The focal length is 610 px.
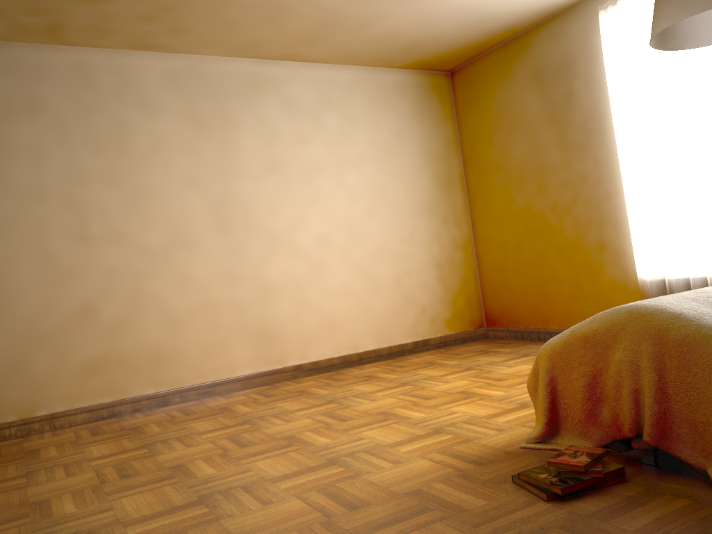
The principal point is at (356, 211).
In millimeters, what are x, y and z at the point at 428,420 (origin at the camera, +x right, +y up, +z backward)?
(341, -978, -2880)

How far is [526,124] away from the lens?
4.96m

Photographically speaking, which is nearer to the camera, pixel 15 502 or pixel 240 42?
pixel 15 502

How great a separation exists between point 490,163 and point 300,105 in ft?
5.67

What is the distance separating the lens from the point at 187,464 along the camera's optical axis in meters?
2.63

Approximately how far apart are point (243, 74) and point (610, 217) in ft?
9.53

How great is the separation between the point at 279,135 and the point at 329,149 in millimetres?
449

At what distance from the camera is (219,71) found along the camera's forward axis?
4645 mm

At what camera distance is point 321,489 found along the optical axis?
6.95 ft

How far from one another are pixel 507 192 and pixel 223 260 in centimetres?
241

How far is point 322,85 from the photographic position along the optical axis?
507 centimetres

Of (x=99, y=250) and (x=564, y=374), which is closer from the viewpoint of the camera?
(x=564, y=374)

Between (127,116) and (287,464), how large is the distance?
2.79 metres

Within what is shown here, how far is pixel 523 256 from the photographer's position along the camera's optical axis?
5.07 m

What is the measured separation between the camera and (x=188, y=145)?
14.6 ft

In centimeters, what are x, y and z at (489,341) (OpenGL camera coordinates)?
(116, -112, -531)

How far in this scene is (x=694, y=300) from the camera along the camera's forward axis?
6.67ft

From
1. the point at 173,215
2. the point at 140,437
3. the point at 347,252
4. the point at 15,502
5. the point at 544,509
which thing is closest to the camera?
the point at 544,509

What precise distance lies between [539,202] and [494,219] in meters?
0.54

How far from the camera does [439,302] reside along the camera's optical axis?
5.32 m

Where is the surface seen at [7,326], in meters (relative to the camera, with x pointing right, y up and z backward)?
(-2.12, -0.70, -3.74)

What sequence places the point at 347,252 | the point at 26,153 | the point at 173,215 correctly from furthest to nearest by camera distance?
1. the point at 347,252
2. the point at 173,215
3. the point at 26,153

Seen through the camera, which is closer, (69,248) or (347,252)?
(69,248)
